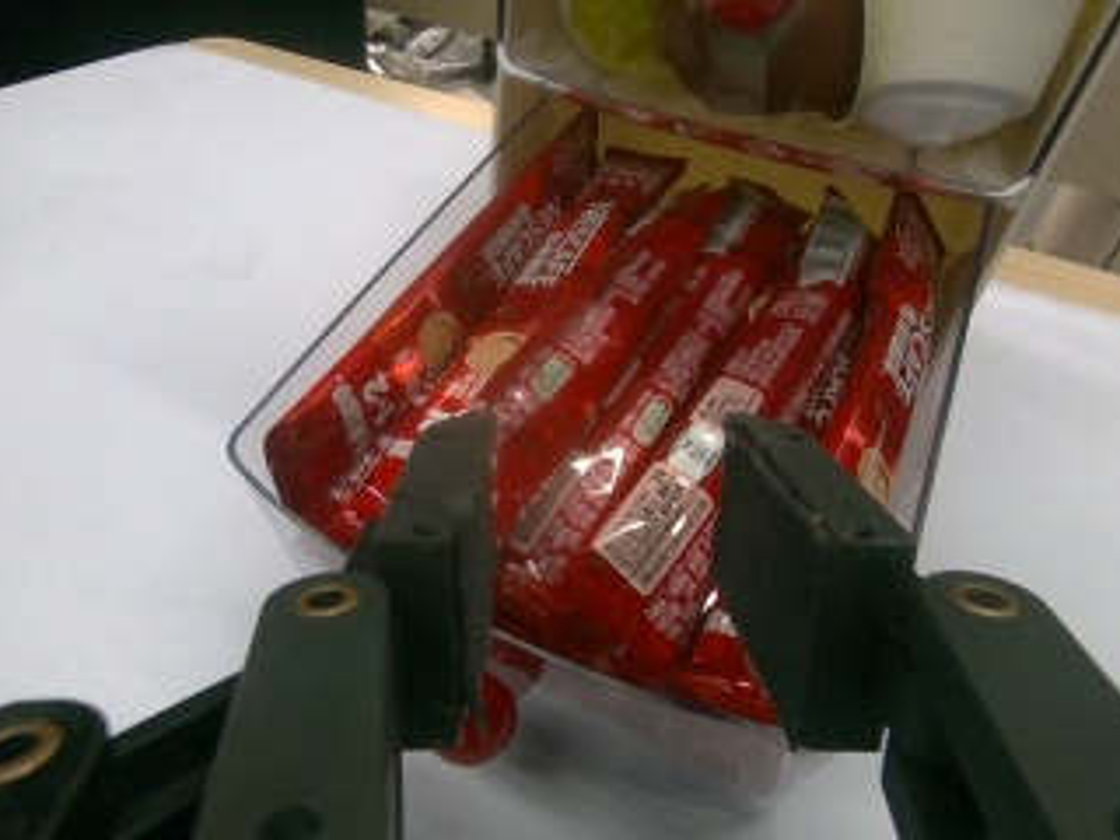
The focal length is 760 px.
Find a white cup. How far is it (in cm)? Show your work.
Pixel: (957, 54)
Opposite edges: (862, 73), (1051, 73)
Size in the image = 1051 - 862 = 189 px
Actual size: about 3.5 cm
Distance = focal length * actual size / size in the image = 760 * 3.5 / 189 = 14.1 cm
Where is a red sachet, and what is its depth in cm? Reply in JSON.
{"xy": [323, 432], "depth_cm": 15.0}
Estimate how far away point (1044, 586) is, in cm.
21.4
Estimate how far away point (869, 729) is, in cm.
7.5
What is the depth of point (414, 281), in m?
0.17
